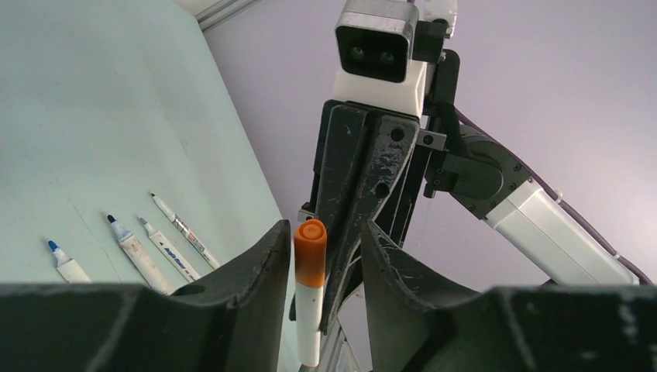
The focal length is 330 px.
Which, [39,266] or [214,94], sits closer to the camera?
[39,266]

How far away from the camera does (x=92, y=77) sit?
1.209ft

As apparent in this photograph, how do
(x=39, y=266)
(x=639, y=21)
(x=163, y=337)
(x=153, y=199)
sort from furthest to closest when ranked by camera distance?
(x=639, y=21) > (x=153, y=199) > (x=39, y=266) > (x=163, y=337)

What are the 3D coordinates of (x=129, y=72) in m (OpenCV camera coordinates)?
(-0.263, -0.150, 0.432)

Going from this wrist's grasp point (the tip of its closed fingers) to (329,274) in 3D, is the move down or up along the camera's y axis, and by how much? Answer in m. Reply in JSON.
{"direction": "down", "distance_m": 0.028}

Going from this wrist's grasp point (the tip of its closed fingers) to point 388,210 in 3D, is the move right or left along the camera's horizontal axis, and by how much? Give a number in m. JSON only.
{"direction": "right", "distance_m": 0.039}

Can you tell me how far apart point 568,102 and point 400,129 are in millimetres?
647

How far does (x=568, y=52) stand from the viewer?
0.642 metres

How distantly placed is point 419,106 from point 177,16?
61.3cm

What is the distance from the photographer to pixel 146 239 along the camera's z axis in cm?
35.0

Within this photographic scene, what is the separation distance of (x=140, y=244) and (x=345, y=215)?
23.9cm

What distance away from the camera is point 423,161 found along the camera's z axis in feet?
0.710

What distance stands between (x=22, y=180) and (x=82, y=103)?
0.118m

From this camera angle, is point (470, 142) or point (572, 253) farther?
point (572, 253)

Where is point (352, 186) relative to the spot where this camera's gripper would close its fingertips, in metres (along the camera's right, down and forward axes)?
(0.015, -0.018, 0.042)

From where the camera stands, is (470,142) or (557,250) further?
(557,250)

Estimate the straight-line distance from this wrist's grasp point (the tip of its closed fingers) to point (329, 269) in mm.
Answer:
34

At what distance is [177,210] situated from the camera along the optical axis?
41.3 cm

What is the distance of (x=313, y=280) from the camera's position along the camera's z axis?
5.29 inches

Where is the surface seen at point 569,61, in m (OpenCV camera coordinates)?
(0.466, -0.244, 0.643)

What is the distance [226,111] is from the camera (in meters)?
0.669

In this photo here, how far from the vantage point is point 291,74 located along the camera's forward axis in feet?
2.410

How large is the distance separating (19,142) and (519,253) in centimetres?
79.6

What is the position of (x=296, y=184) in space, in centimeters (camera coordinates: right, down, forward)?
(-7.9, -0.4, 75.9)

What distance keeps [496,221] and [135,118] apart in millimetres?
419

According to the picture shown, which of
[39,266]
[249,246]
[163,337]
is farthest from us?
[249,246]

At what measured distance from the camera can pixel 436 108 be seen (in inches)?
10.45
